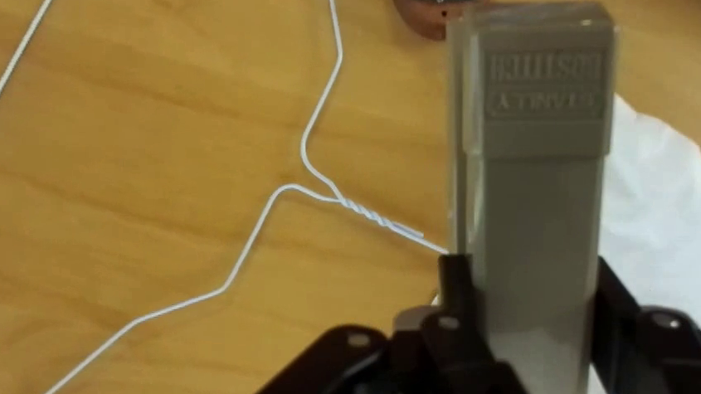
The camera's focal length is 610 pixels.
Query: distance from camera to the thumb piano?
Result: thumb piano not found
Query: Please estimate how far the surface at (x=291, y=367) lies from the surface at (x=319, y=89).
Result: 18.0 centimeters
Query: Locate a white napkin and estimate the distance from the camera (cm).
Result: (x=660, y=235), 25.4 centimeters
Query: For this image, determine the depth of the stapler.
Result: 13.6 centimeters
